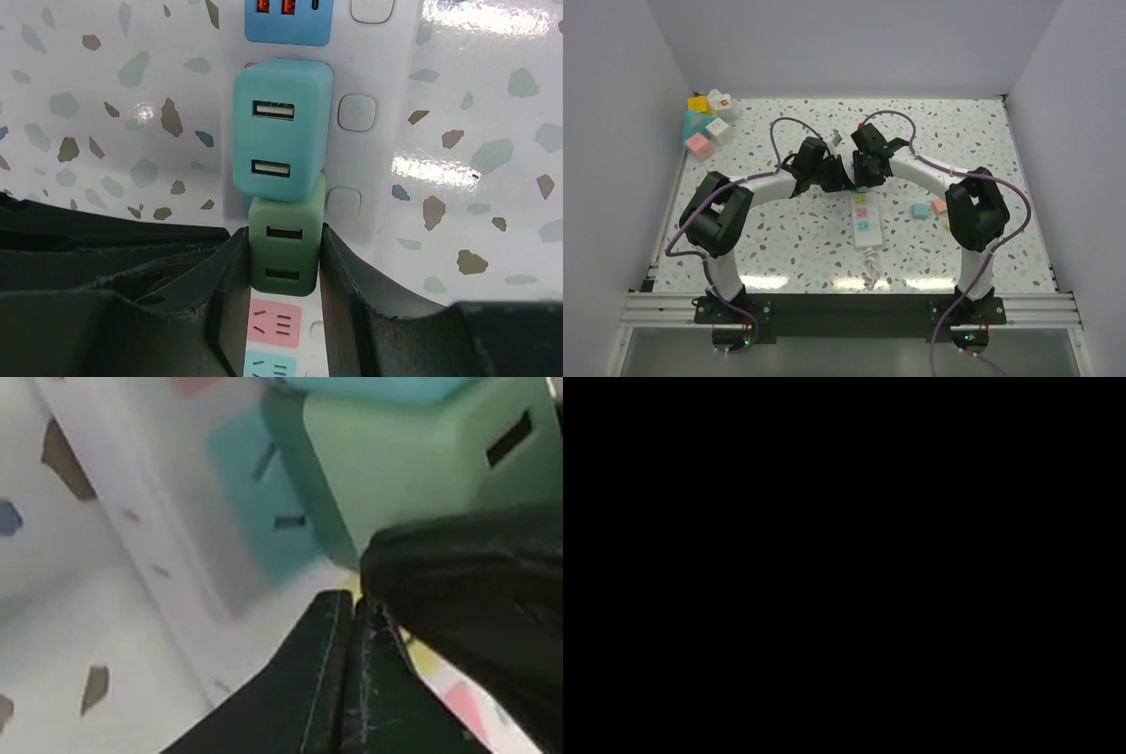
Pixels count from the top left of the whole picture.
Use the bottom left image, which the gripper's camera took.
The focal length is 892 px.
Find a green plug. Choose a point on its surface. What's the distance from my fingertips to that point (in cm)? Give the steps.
Where the fingertips would meet: pixel (352, 611), depth ≈ 14.8 cm
Green plug: pixel (422, 458), depth ≈ 12.9 cm
Forward = object depth − fingertip depth = 12.9 − 14.8 = -1.9 cm
Right of the fingertips ≈ 1.1 cm
Down from the fingertips ≈ -2.5 cm
Total distance = √(forward² + right² + down²) = √((-1.9)² + 1.1² + (-2.5)²) = 3.3 cm
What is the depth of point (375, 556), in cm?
14.0
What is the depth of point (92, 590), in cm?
17.5
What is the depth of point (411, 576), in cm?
13.3
